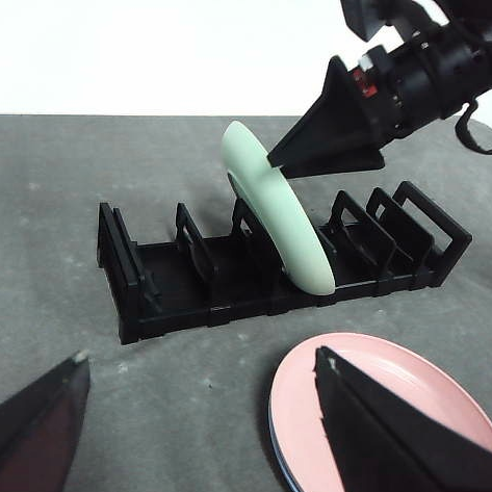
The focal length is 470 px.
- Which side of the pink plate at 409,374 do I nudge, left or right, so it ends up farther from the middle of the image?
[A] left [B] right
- A
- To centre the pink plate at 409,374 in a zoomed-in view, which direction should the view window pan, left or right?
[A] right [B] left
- A
